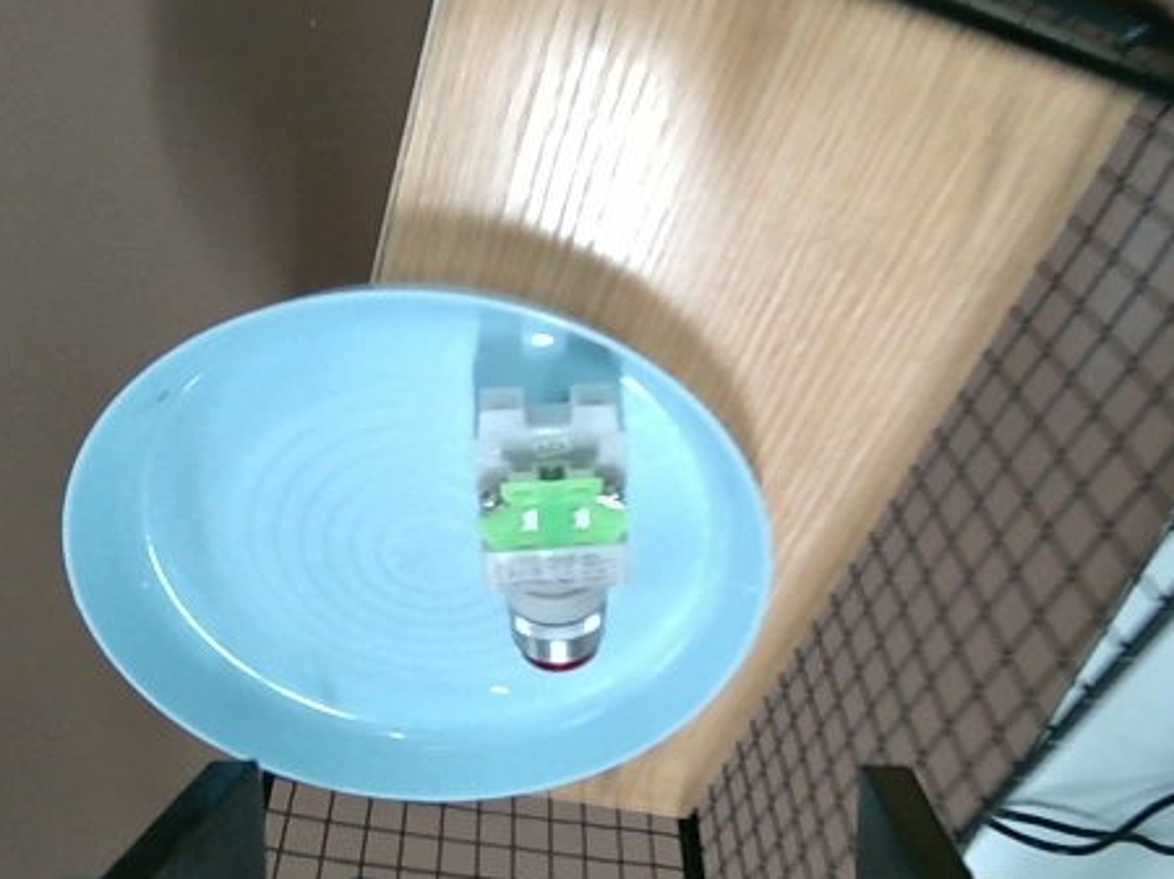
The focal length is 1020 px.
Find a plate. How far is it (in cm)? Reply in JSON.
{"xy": [277, 546], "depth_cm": 28.3}
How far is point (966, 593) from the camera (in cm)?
25.0
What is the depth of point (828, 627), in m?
0.310
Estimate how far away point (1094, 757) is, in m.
0.643
